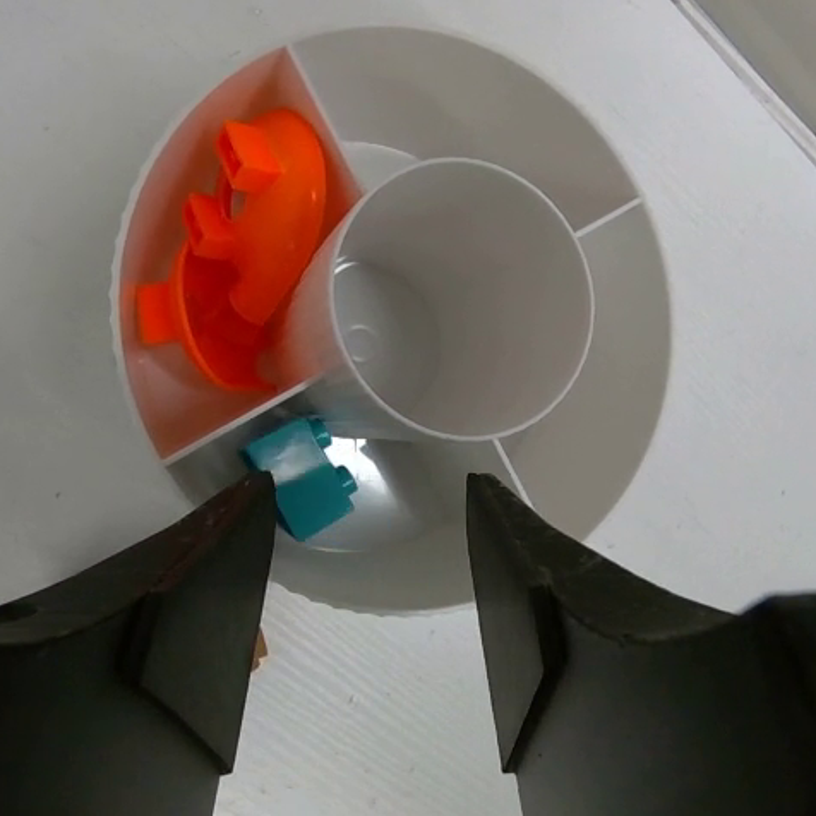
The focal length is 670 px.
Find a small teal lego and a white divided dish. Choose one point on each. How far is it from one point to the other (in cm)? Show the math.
Small teal lego: at (316, 489), depth: about 18.3 cm
White divided dish: at (393, 96), depth: about 18.4 cm
Gap across the image: about 11.0 cm
Depth gap = 18.4 - 18.3 = 0.1 cm
Total distance = sqrt(gap across the image^2 + depth gap^2) = sqrt(11.0^2 + 0.1^2) = 11.0 cm
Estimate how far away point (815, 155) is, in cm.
34.2
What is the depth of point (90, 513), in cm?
23.1
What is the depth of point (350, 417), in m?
0.166
